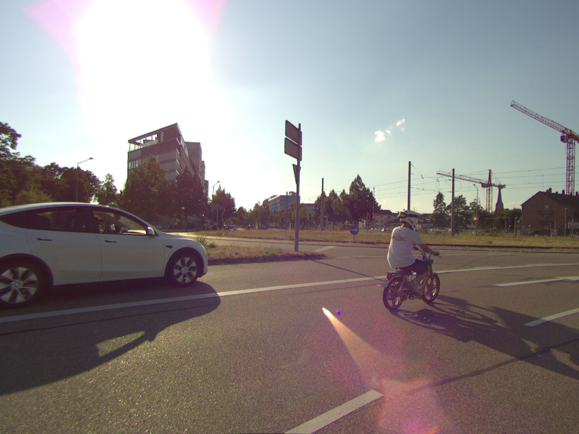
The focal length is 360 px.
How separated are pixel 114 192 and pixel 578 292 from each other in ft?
194

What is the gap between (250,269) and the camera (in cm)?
976

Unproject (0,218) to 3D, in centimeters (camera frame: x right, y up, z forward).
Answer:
(-439, -3, 518)

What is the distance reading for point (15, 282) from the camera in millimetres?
5161

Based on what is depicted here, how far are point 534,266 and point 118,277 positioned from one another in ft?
42.1

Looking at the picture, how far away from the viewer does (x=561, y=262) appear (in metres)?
13.9

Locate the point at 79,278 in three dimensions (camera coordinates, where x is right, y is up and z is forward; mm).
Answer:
(-3574, -1005, 5859)

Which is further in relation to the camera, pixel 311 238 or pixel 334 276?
pixel 311 238

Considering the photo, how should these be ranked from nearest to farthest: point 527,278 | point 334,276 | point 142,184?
point 334,276, point 527,278, point 142,184

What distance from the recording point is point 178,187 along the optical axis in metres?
71.3

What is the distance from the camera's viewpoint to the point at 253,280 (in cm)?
806

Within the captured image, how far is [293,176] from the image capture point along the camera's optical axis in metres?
14.3

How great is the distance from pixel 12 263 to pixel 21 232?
466 mm

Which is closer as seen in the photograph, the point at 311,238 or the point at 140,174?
the point at 311,238

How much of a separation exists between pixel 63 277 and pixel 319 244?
15.0 meters

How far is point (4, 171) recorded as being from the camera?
48.8 m

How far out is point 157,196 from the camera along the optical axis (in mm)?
61265

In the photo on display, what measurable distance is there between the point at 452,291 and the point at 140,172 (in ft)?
213

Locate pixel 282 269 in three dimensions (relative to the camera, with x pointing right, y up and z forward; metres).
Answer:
(-0.20, -1.41, 9.93)

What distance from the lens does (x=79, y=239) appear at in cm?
585

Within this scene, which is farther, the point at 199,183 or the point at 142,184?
the point at 199,183

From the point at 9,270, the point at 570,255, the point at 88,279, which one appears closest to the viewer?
the point at 9,270

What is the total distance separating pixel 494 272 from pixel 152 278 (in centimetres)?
951
